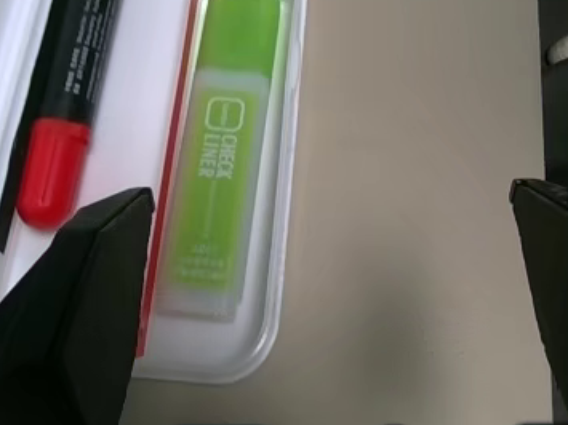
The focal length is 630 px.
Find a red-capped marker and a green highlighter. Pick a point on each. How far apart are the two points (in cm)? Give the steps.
Red-capped marker: at (58, 141), depth ≈ 19.5 cm
Green highlighter: at (205, 256), depth ≈ 18.4 cm
Offset across the image ≈ 5.8 cm
Depth offset = 19.5 - 18.4 = 1.1 cm
Straight-line distance = √(offset across the image² + depth offset²) = √(5.8² + 1.1²) = 5.9 cm
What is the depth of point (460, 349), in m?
0.187
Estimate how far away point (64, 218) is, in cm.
19.4
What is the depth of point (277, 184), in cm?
20.4
